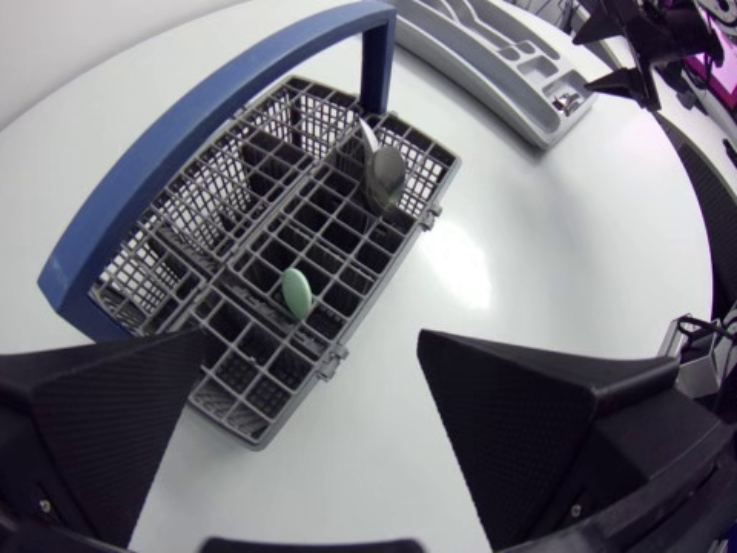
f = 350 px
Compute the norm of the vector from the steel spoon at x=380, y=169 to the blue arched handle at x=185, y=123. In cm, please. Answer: Roughly 11.7 centimetres.
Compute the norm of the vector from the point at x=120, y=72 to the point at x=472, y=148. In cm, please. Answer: Roughly 54.0 centimetres.
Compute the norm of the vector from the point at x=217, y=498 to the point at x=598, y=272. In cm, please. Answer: Roughly 45.5 centimetres.
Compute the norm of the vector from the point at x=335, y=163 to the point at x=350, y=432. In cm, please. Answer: Roughly 20.4 centimetres.
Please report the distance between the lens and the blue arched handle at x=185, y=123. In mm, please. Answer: Maybe 86 millimetres.
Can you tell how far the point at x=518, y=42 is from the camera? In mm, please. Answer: Depth: 519 millimetres.
